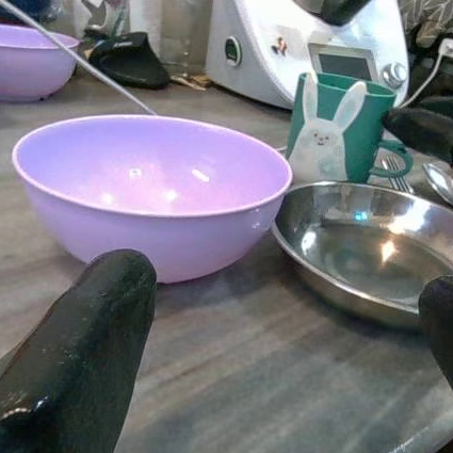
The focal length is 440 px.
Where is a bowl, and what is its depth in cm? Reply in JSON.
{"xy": [185, 192], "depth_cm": 28.3}
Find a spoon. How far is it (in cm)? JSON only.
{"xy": [448, 189], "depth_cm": 41.9}
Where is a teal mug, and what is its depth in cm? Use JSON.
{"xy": [339, 111], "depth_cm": 32.3}
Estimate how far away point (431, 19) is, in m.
0.838
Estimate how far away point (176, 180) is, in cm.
28.5
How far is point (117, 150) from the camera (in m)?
0.273
